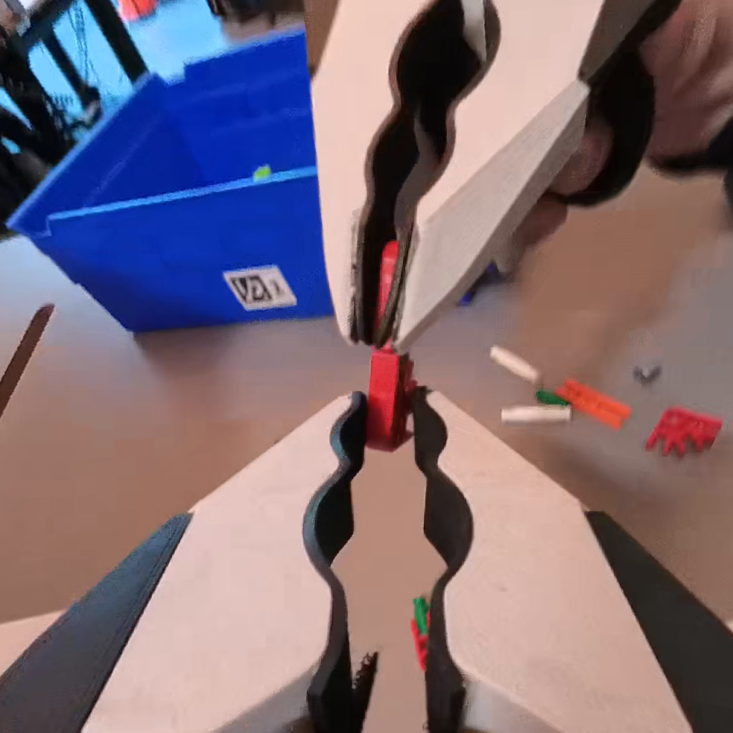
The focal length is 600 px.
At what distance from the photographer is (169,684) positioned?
0.064 meters

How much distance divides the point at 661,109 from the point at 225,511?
20.8cm

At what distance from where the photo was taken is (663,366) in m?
0.291

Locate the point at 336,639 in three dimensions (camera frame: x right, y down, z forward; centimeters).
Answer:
(-0.4, 3.5, 7.0)

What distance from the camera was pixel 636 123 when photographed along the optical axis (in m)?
0.155

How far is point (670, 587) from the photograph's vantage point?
0.247ft

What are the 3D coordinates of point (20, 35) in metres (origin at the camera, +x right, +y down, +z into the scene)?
(-1.447, -1.335, 2.878)

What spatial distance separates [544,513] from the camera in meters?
0.090

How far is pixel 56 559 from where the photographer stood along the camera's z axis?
1.074 ft

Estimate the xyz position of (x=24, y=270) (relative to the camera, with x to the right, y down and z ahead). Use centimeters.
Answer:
(-32.5, -8.0, 61.5)

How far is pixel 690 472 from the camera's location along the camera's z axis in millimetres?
246

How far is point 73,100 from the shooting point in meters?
3.560

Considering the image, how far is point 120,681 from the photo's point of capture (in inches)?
2.56

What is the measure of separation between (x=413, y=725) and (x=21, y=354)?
0.439 m
